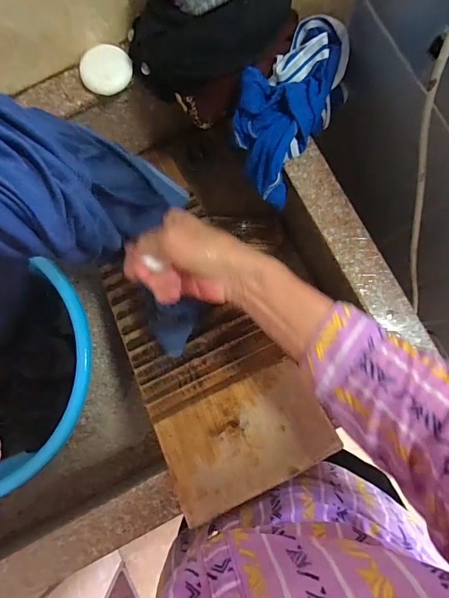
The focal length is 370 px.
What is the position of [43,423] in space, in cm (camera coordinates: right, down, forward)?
(-23.9, 16.5, 49.5)

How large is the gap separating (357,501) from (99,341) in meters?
0.422

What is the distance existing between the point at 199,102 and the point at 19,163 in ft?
1.125

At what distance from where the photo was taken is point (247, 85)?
393 mm

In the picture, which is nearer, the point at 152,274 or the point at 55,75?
the point at 152,274

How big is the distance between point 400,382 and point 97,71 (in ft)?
1.488

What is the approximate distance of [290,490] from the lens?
39.2 cm

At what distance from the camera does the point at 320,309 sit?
285 mm

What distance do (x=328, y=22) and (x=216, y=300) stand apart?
35.3 centimetres

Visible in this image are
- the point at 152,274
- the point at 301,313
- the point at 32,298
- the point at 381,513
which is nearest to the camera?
the point at 301,313

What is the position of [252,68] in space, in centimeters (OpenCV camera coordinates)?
(2.9, -24.1, 39.1)

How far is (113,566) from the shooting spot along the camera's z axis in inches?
40.81

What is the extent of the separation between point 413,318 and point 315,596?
0.303 metres

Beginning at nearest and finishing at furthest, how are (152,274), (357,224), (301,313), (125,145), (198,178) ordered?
1. (301,313)
2. (152,274)
3. (357,224)
4. (125,145)
5. (198,178)

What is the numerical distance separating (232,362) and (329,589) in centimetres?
24.6

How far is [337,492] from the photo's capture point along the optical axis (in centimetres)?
38.5

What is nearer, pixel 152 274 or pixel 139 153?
pixel 152 274

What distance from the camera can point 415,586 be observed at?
0.600 ft

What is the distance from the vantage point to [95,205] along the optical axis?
0.234 metres

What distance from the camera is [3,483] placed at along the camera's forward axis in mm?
449

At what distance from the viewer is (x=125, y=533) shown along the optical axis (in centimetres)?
39.1

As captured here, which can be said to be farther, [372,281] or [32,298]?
[32,298]

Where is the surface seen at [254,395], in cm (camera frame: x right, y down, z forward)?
(3.2, 10.6, 40.8)
